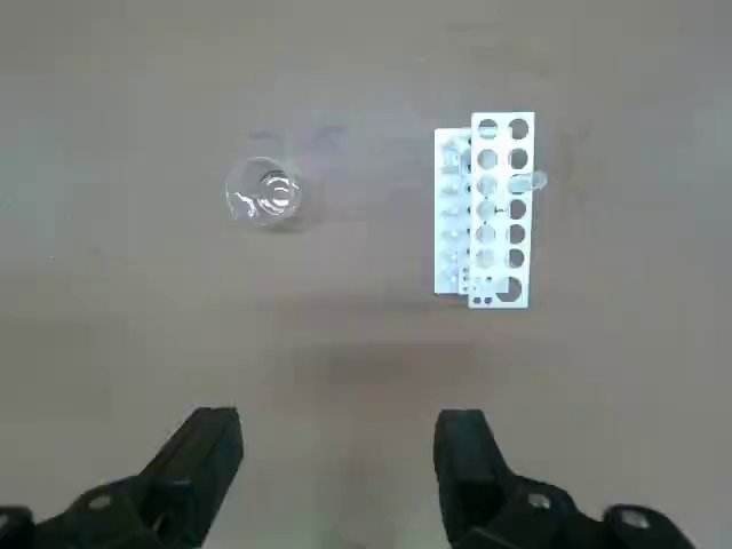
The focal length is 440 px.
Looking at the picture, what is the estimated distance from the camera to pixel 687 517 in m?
0.660

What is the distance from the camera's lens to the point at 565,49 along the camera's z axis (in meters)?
0.563

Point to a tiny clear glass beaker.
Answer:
[264, 192]

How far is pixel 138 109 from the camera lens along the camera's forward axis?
0.578 m

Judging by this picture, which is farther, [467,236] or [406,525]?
[406,525]

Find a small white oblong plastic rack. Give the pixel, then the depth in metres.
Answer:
(486, 211), 0.499 metres

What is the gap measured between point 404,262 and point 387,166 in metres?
0.130

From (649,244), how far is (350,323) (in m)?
0.423

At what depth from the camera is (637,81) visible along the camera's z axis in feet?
1.862

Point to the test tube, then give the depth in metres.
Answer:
(525,182), 0.490 metres

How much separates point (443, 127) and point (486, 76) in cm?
8.5

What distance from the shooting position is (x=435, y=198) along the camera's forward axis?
59.0 centimetres

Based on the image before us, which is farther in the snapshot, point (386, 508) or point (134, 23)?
point (386, 508)

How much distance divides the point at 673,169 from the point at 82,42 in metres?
0.791

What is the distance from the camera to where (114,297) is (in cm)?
61.7

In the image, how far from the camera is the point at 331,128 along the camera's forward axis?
22.84 inches

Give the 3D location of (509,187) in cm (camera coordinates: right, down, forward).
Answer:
(15.6, -10.3, 49.3)

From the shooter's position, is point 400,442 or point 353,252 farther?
point 400,442

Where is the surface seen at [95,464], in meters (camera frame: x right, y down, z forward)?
(-0.410, 0.278, 0.657)

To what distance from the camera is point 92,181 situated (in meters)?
0.593
